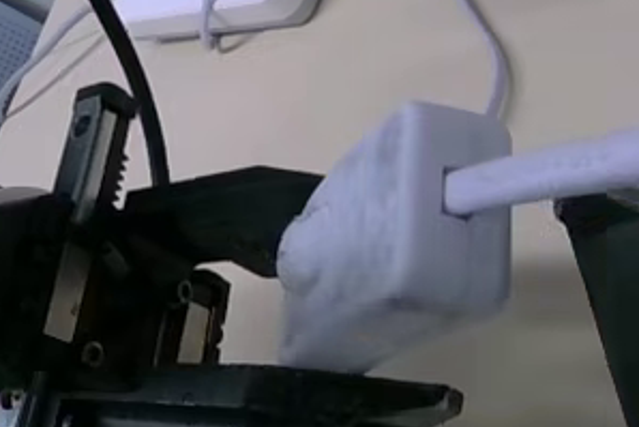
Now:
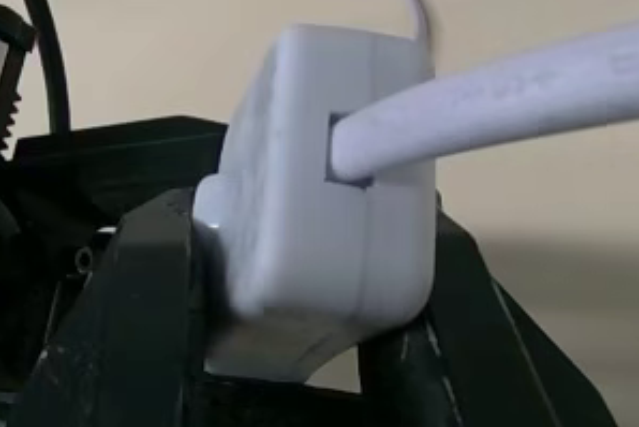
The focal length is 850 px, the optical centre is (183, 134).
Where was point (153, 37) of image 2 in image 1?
[250, 92]
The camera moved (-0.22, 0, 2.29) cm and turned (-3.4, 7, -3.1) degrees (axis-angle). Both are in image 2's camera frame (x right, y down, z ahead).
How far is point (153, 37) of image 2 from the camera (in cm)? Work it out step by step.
Match in image 1: (250, 92)
Lens distortion: small
Corrected for the turn = (250, 92) rotated by (3.4, -7, 3.1) degrees = (150, 42)
Disparity in y = 42 − 37 = 5 px, too small to triangulate
Estimated depth ≈ 40.3 cm
